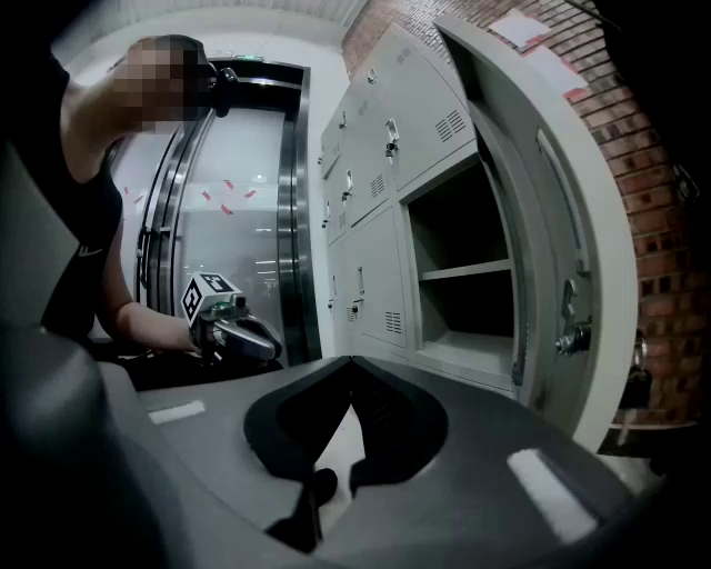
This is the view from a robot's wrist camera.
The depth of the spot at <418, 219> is 46.5 cm.
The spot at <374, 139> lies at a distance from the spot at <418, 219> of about 36.9 cm.
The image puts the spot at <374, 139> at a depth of 52.0 cm.
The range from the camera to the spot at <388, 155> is 44.3 cm.
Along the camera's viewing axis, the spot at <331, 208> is 87.1 cm out.
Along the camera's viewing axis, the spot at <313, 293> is 93.2 cm out.
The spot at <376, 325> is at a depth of 57.0 cm.
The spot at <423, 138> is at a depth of 34.6 cm.
